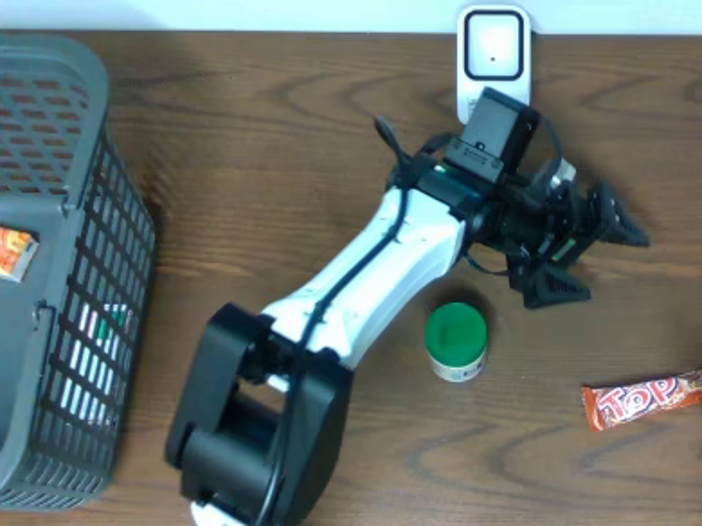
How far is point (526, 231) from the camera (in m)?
0.725
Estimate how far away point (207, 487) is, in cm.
51.7
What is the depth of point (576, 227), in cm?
71.1
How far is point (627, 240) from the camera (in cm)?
73.4
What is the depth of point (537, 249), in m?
0.738
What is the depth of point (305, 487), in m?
0.512
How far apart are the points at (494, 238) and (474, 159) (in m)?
0.085
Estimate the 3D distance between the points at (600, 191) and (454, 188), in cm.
16.5
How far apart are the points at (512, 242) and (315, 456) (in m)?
0.304
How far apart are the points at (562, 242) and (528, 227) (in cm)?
3.3
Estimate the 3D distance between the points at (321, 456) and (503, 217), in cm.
29.6
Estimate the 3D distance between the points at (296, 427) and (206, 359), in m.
0.068
